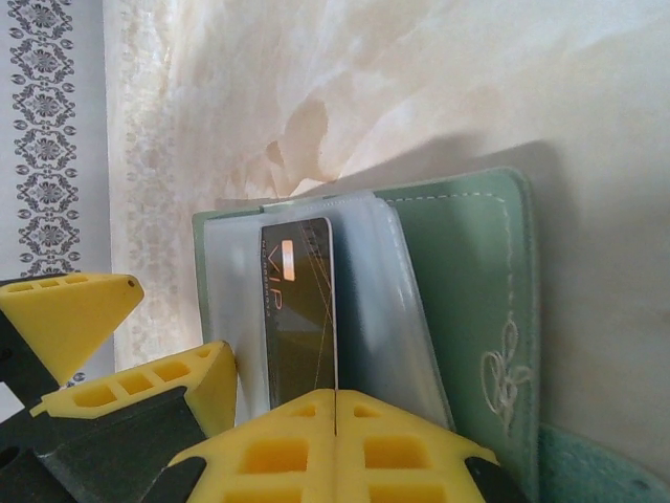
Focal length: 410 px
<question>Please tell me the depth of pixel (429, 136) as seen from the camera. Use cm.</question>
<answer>Somewhere near 8.6 cm.</answer>
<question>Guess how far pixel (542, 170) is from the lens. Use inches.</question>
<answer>Looks like 2.6 in.</answer>
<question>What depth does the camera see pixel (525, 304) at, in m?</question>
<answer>I'd say 0.065 m.</answer>
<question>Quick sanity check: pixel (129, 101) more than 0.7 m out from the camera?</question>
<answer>no</answer>
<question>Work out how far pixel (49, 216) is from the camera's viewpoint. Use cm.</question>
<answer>The camera is 56.5 cm from pixel (49, 216).</answer>
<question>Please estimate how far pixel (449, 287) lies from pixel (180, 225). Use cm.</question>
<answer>~21.2 cm</answer>
